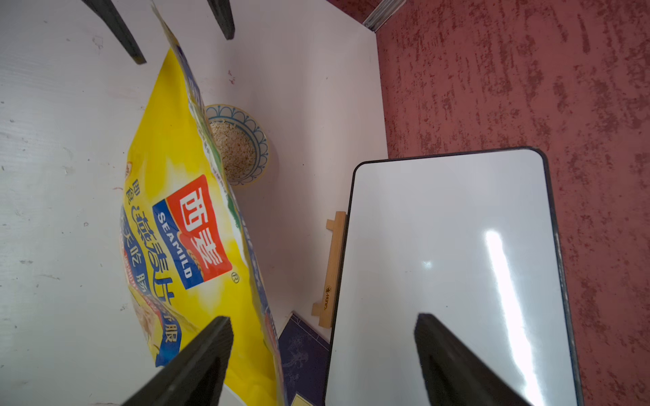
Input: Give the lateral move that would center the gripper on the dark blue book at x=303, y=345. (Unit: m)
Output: 0.03 m to the left
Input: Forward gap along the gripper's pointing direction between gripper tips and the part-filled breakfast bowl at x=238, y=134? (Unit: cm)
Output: 31 cm
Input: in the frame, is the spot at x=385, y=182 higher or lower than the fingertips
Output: higher
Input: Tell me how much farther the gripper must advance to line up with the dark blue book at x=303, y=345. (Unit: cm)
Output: 19 cm
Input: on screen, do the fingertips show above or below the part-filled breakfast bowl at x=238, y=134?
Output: below
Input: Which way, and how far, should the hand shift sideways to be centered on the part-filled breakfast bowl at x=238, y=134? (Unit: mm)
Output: 138 mm to the left
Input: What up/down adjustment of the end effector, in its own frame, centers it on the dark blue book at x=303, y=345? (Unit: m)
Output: 0.30 m down
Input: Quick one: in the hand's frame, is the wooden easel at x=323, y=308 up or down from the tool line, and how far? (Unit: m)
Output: 0.24 m down
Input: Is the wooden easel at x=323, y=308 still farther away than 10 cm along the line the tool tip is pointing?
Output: yes
